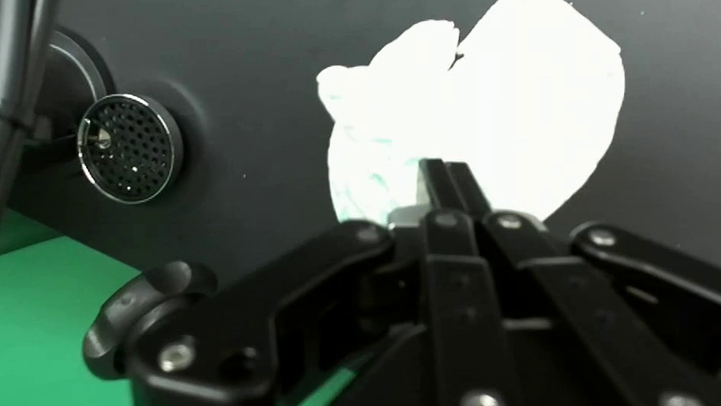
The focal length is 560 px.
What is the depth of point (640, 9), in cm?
38.0
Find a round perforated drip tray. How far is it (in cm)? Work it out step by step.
Pixel: (128, 138)
Endpoints: (90, 107), (167, 185)
Apparent size = √((167 - 90)² + (185 - 107)²) = 110 px
Actual size ≈ 9.1 cm
Depth = focal length × actual size / apparent size = 560 × 9.1 / 110 = 46.3 cm
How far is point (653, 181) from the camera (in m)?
0.40
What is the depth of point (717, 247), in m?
0.40
